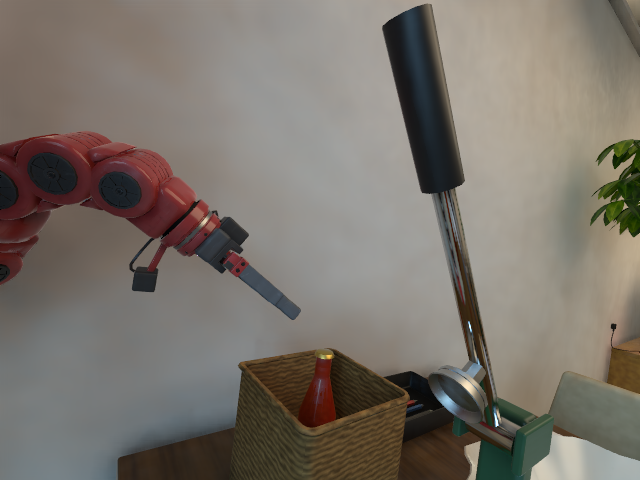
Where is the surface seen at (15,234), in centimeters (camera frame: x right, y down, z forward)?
(-32.4, -0.6, 32.4)

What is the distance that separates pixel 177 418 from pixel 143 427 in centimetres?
5.7

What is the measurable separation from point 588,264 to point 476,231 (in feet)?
4.24

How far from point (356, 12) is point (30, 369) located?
963mm

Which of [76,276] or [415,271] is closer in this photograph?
[76,276]

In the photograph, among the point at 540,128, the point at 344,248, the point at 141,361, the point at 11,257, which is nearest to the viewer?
the point at 11,257

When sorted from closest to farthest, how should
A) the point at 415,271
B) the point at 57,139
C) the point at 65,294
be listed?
the point at 57,139
the point at 65,294
the point at 415,271

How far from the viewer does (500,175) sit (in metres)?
1.19

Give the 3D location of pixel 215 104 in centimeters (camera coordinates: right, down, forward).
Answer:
(-19.9, -25.9, 58.2)

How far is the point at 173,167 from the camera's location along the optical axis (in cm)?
55.1

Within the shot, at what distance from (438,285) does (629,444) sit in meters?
0.62

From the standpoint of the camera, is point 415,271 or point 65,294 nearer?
point 65,294

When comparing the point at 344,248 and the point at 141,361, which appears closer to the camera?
the point at 141,361

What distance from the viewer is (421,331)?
99.6cm

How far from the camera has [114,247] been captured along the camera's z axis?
0.51 m

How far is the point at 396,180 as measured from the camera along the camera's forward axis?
0.87 meters

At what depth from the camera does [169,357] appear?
575 mm

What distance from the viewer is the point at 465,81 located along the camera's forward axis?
1.01 meters

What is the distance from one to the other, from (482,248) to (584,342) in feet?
4.77

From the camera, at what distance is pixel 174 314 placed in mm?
573

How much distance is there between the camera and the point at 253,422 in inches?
17.56

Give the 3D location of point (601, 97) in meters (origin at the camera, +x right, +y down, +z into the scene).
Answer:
(1.600, -0.810, 1.733)

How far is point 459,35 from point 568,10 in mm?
908
